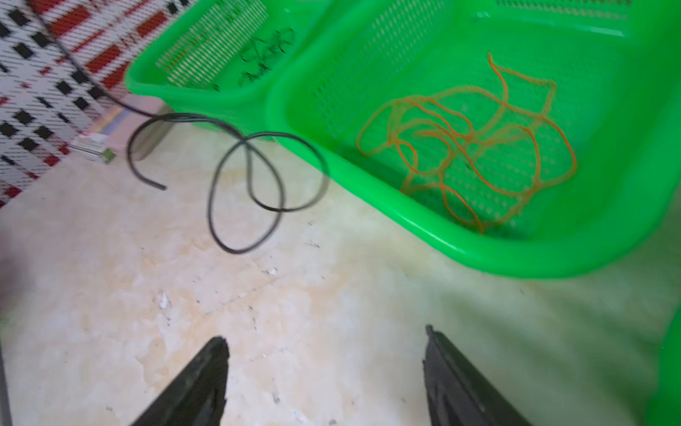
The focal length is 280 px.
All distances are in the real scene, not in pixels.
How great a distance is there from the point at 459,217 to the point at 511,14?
28.8 centimetres

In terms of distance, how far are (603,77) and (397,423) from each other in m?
0.349

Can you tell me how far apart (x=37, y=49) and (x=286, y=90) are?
0.523 m

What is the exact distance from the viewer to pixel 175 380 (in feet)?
0.258

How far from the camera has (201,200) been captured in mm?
339

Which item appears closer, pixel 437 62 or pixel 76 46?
pixel 437 62

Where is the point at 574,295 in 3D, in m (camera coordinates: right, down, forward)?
(0.161, 0.052, 0.209)

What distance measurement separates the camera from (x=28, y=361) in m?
0.279

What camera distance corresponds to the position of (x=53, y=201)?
0.413 metres

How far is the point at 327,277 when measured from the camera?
0.255 metres

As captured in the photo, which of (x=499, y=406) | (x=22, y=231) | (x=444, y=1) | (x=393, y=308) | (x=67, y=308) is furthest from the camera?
(x=22, y=231)

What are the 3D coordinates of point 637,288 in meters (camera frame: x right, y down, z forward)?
(0.197, 0.046, 0.204)

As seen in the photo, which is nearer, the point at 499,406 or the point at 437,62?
the point at 499,406

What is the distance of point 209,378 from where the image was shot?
87mm

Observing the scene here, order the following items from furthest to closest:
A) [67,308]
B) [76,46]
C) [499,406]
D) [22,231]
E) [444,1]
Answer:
[76,46] → [22,231] → [444,1] → [67,308] → [499,406]

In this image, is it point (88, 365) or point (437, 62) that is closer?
point (88, 365)

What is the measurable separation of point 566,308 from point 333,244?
176mm

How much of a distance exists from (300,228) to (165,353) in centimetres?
16.2

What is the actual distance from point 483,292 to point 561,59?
0.265m

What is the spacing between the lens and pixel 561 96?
289 mm

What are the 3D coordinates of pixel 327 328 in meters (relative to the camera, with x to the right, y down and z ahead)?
(-0.012, 0.087, 0.233)

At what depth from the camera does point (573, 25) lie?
329 mm

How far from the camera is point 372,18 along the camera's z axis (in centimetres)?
29.6
